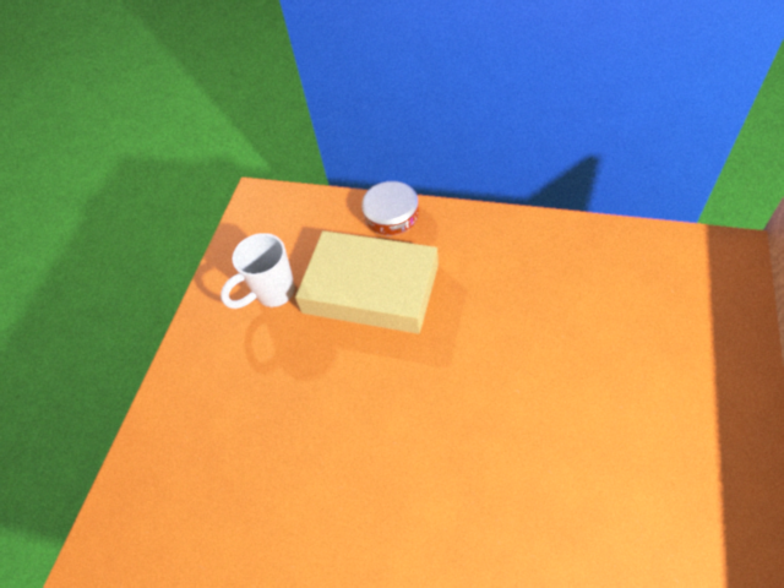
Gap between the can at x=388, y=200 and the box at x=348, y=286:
0.04 meters
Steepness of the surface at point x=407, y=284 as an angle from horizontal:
0 degrees
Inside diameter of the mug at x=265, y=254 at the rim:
0.07 meters
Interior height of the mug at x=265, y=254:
0.08 meters
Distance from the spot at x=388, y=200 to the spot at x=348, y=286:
0.17 meters
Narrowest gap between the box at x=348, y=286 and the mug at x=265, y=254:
0.02 meters
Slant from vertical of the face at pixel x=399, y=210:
89 degrees
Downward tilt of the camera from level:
56 degrees
